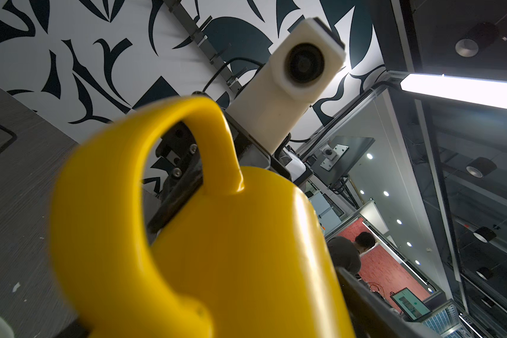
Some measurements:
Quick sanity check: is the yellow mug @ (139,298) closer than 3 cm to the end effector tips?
no
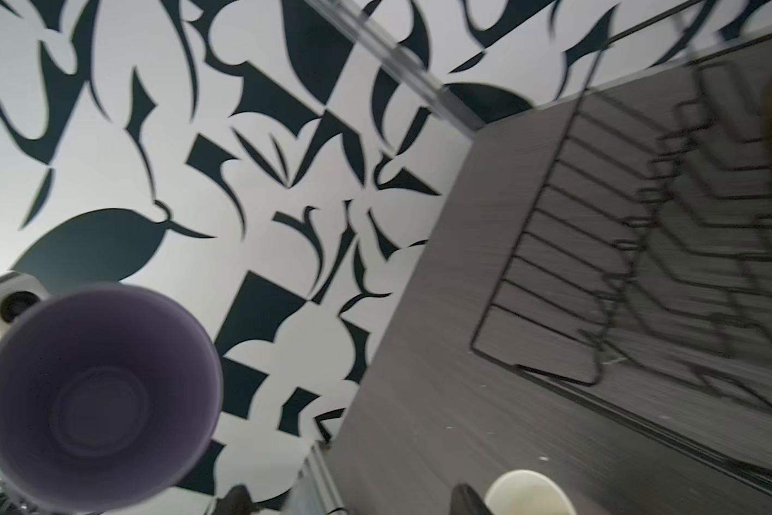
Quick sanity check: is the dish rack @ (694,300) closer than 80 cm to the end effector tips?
yes
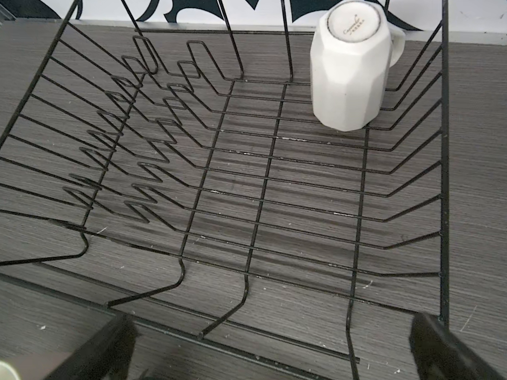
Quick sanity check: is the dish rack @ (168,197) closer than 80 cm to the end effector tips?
yes
